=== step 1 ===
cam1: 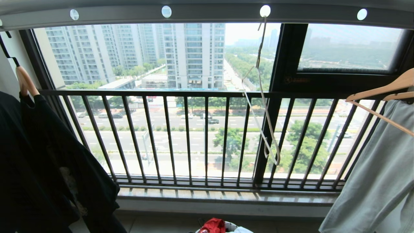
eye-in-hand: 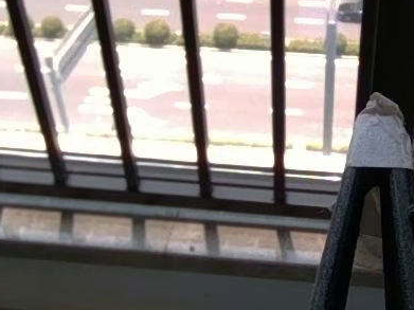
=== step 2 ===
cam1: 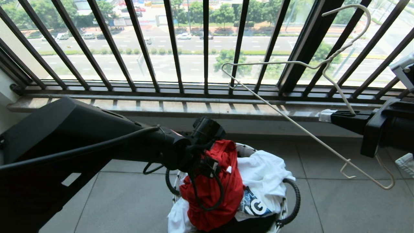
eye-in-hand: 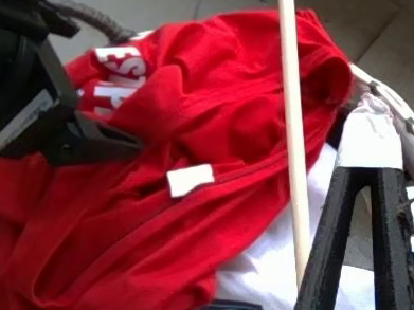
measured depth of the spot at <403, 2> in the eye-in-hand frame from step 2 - 81 cm.
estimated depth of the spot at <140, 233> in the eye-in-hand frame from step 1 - 119 cm.
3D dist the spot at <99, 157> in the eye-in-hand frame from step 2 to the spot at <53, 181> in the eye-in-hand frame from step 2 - 4 cm.
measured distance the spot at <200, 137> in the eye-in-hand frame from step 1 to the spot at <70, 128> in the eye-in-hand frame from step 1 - 25 cm.
